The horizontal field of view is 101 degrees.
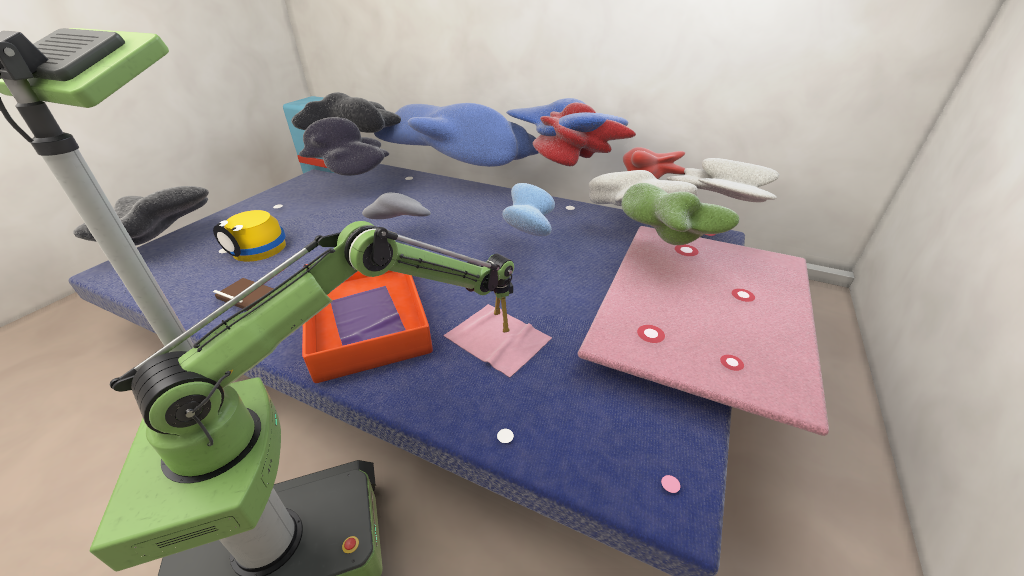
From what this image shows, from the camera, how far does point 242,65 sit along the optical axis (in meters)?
3.273

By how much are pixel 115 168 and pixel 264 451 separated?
2853mm

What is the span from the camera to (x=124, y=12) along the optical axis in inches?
101.67

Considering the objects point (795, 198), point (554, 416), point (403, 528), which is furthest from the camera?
point (795, 198)

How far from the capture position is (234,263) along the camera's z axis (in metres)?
2.192

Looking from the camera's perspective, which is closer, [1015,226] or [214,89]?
[1015,226]

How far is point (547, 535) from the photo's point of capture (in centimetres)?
152.5

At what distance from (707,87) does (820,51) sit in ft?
1.776

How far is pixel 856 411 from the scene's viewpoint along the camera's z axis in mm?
1942

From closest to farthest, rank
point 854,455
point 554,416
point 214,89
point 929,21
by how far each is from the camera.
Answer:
point 554,416, point 854,455, point 929,21, point 214,89

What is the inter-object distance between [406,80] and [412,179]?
907 millimetres

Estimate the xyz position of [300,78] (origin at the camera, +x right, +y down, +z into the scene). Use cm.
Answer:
(-184.4, -182.7, 373.7)

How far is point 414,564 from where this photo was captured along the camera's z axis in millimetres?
1453

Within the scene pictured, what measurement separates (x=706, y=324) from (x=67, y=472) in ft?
8.558

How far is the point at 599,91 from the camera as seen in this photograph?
9.147 feet

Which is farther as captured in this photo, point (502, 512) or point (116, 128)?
point (116, 128)

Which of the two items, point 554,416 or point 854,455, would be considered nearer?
point 554,416

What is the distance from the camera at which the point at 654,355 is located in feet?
4.944

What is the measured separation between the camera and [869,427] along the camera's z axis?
187.4 cm

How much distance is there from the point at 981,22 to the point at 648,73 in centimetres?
145.8

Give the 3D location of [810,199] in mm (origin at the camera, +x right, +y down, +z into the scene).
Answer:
(1813, -538, 2603)

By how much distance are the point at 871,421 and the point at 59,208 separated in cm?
445.2

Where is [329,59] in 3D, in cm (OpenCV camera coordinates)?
(-151.7, -189.9, 356.1)
